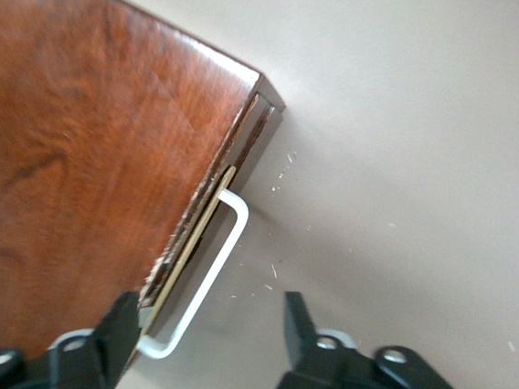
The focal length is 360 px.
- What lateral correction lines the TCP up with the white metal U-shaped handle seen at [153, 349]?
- 0.060 metres to the left
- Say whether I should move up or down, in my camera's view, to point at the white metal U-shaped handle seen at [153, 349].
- down
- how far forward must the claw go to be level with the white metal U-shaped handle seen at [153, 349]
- 0.139 metres
